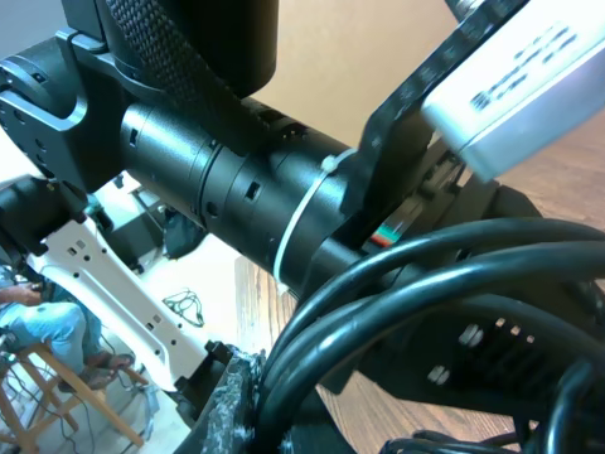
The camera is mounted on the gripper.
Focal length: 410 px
farther from camera: the spot at pixel (480, 226) or the spot at pixel (415, 62)?

The spot at pixel (415, 62) is more distant.

what's the real distance the spot at pixel (44, 414) to the spot at pixel (415, 62)
Measure in cm. Roughly is fine.

Somewhere around 223 centimeters.

Tell me how far into the scene the spot at pixel (257, 307) sits, measured from the camera. Measure in cm. Roughly is fine.

Somewhere near 78 centimeters.

distance camera the spot at pixel (322, 69)
Measure in cm. Roughly is fine.

91 centimeters, roughly.

